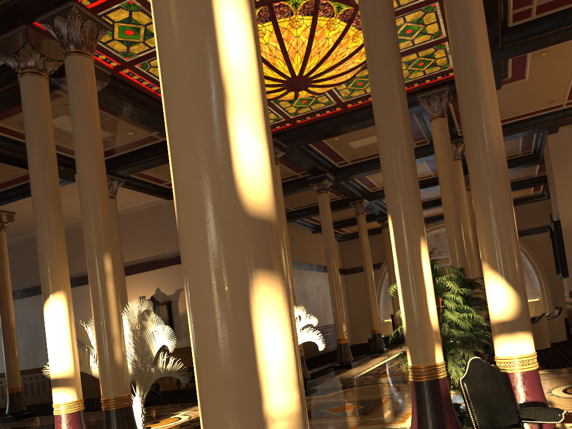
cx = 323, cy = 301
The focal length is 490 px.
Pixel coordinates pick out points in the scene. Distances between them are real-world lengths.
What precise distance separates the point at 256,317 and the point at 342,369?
1305 cm

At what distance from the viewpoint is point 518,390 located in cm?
435

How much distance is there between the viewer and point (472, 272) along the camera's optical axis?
1316 cm

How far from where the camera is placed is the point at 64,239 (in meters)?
6.61

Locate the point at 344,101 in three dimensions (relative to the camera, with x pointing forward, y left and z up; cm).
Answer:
(1059, -38, 436)

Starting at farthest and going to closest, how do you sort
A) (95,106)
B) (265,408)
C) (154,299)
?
(154,299), (95,106), (265,408)

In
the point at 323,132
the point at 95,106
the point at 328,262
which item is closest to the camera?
the point at 95,106

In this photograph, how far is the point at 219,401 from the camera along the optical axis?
1.47 meters

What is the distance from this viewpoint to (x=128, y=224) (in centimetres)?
1648

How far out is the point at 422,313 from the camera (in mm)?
4663

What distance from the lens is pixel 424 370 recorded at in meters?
4.64

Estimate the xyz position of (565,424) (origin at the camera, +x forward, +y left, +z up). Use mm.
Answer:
(5227, -2610, -1332)

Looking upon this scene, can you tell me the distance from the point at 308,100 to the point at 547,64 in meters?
5.11

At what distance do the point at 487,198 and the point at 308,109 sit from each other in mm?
7359

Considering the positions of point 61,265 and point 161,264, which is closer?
point 61,265

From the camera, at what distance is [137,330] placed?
22.3 feet

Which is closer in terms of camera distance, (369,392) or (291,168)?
(369,392)

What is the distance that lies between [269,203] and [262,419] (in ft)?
2.23

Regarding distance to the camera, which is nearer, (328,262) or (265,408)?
(265,408)

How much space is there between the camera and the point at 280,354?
151 cm

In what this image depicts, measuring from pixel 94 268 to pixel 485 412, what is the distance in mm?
5111

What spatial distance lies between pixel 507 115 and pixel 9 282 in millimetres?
14408

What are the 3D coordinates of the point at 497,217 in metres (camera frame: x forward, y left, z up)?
(4.41, -1.57, 0.76)
